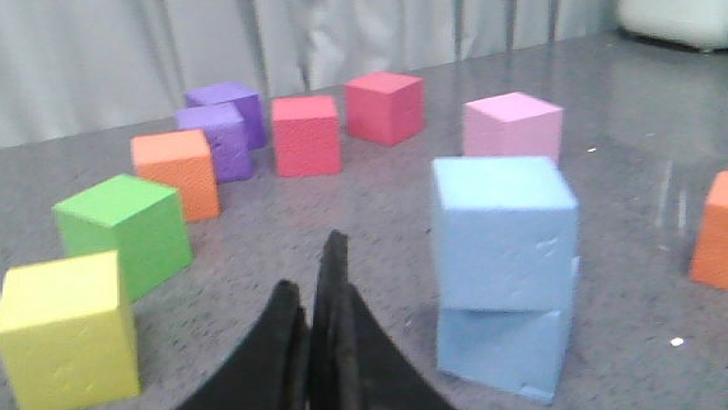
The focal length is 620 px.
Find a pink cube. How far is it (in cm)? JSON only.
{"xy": [385, 102], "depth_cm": 63.8}
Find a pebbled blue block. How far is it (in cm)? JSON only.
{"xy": [503, 210], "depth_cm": 28.4}
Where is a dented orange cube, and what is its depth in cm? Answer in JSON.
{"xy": [175, 159], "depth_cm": 49.9}
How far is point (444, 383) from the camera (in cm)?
34.4
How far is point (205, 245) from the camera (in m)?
0.491
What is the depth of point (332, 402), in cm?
9.1
